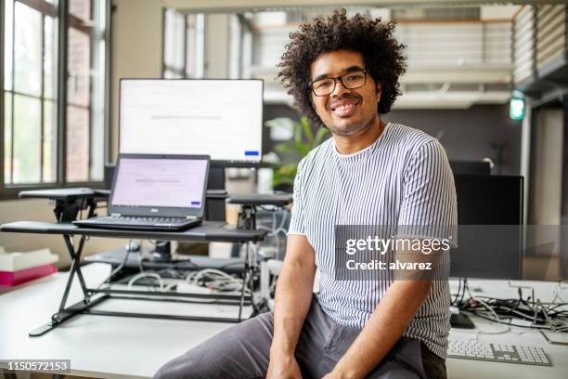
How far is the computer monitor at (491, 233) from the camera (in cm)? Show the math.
Edge pixels: (487, 174), (487, 278)
True size ≈ 38.4 cm
Apparent size = 278 - 174 = 104 px
Focal length ≈ 480 px
Distance = focal length · true size / apparent size = 480 · 38.4 / 104 = 177.2 cm
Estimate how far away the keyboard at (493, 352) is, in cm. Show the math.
Edge pixels: (448, 347), (548, 356)
True size ≈ 31.6 cm
Apparent size = √((548 - 448)² + (356 - 347)²) = 100 px
Distance = focal length · true size / apparent size = 480 · 31.6 / 100 = 151.7 cm
